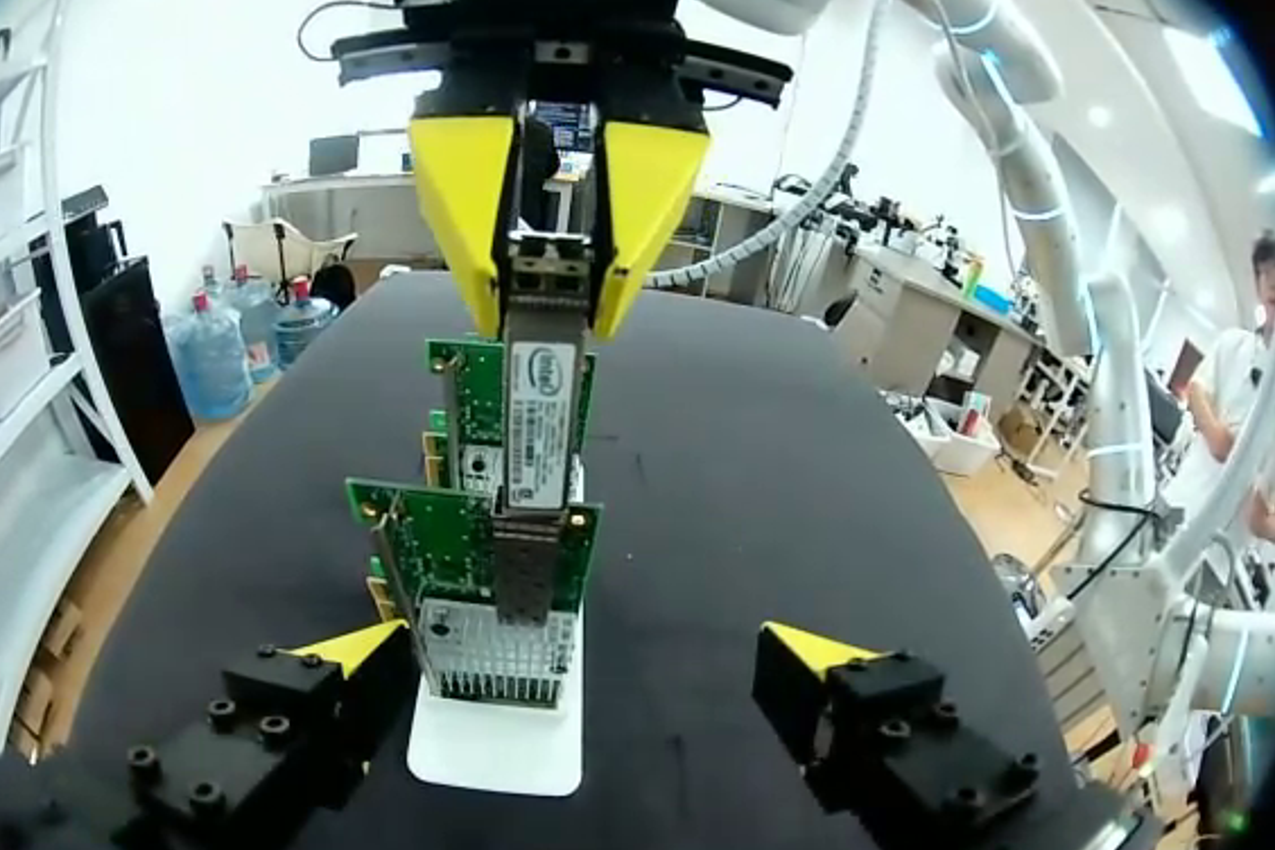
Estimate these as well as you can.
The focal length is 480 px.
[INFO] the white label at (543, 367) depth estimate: 0.082 meters
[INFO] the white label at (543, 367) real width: 0.012 meters
